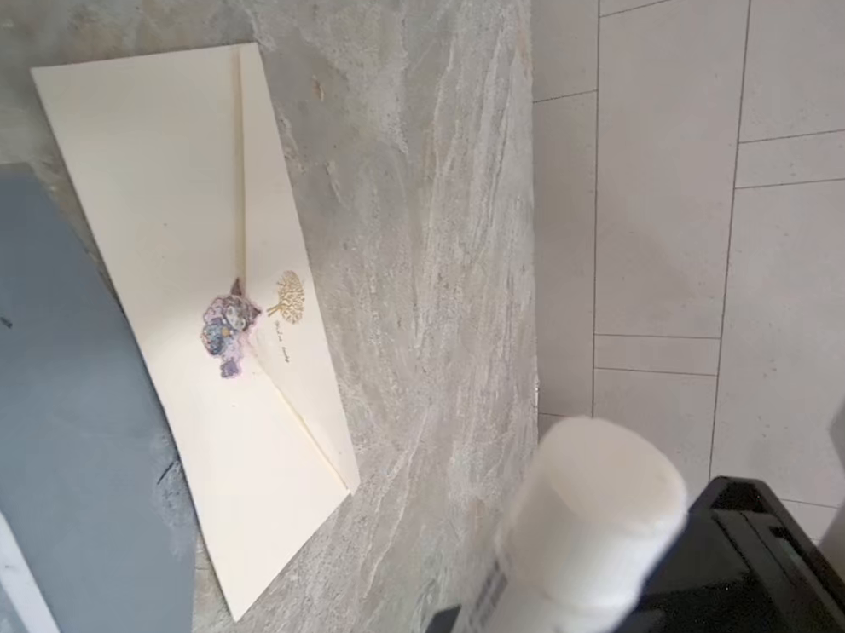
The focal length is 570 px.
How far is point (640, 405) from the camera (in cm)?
65.1
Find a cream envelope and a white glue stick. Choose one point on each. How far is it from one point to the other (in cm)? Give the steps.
Cream envelope: at (167, 126), depth ~ 21.7 cm
White glue stick: at (593, 520), depth ~ 9.1 cm
Gap in the image plane ~ 15.6 cm
Depth gap = 21.7 - 9.1 = 12.6 cm
Straight-line distance = sqrt(gap in the image plane**2 + depth gap**2) = sqrt(15.6**2 + 12.6**2) = 20.1 cm
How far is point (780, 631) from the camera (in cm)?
13.1
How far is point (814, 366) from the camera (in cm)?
54.9
